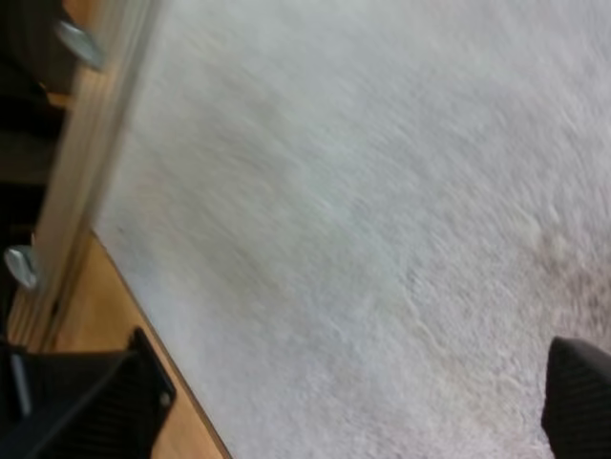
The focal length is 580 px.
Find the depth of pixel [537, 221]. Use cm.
That's 24.4 centimetres.
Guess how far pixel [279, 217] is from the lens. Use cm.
It's roughly 36.2 centimetres from the lens.
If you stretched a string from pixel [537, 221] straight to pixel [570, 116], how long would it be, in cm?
Roughly 4.4 centimetres.
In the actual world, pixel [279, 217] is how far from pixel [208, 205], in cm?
I get 7.9 centimetres.
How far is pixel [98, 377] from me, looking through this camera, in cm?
Roughly 8.8 centimetres.
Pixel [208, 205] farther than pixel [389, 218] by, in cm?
11.9 centimetres.
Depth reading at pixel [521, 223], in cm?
I'd estimate 24.8 centimetres.
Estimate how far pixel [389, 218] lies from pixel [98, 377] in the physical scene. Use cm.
Best guess: 22.5 centimetres.
